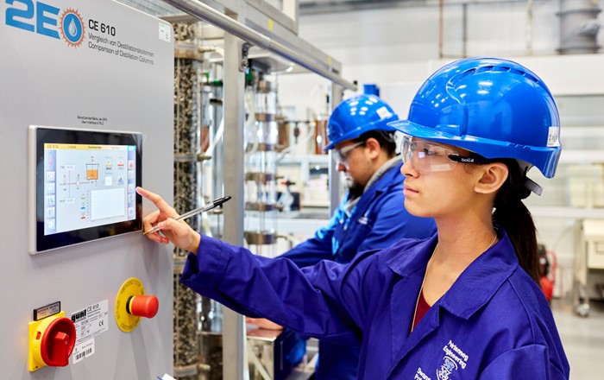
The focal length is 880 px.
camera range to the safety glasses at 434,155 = 135 cm
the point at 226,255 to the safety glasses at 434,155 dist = 38 cm
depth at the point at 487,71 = 132 cm
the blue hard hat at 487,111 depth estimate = 129 cm
